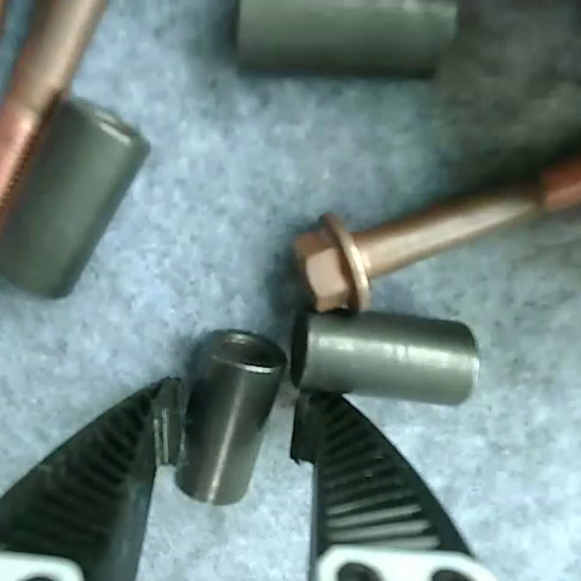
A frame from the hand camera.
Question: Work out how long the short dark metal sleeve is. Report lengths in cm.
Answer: 4 centimeters

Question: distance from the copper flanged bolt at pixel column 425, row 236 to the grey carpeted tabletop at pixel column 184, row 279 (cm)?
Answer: 5 centimeters

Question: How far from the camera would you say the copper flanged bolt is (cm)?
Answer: 10 centimeters

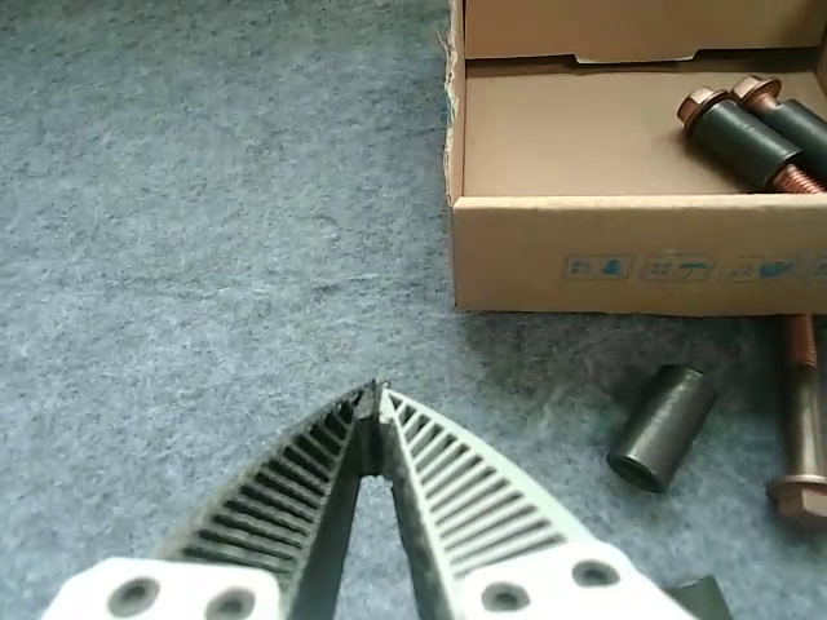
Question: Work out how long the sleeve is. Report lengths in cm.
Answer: 4 centimeters

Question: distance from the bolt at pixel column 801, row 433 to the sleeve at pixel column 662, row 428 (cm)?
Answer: 4 centimeters

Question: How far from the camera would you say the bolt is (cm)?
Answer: 17 centimeters

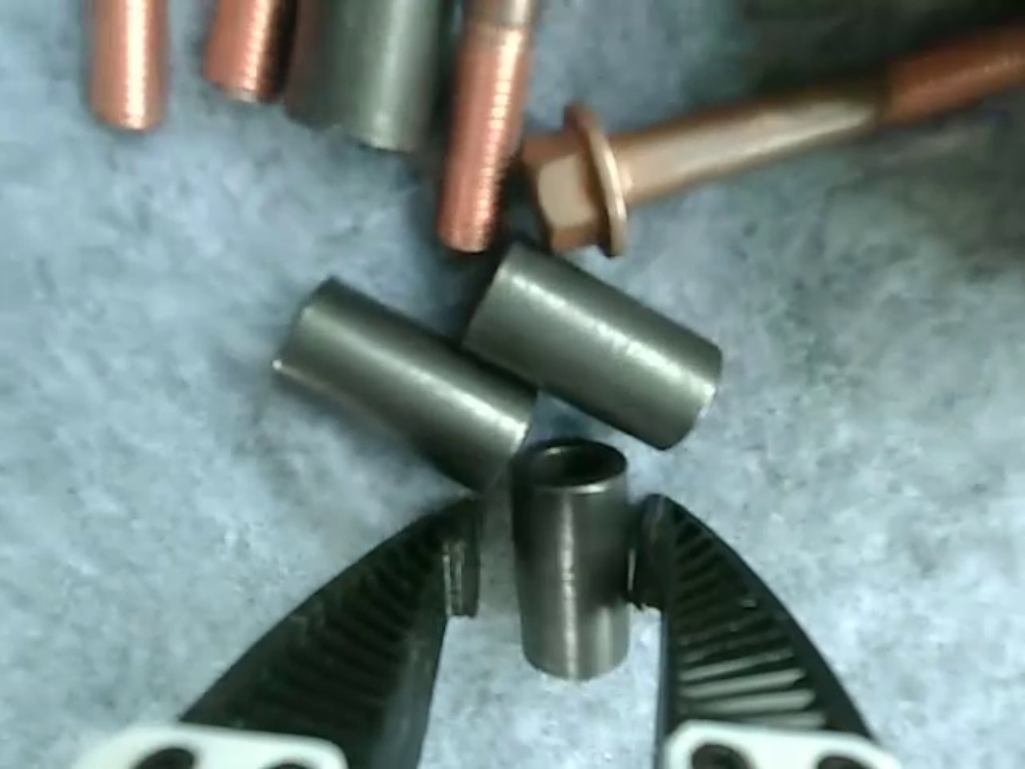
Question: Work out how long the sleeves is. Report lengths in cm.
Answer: 3 centimeters

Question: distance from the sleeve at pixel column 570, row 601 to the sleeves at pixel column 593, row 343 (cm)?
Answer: 4 centimeters

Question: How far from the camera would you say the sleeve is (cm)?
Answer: 11 centimeters

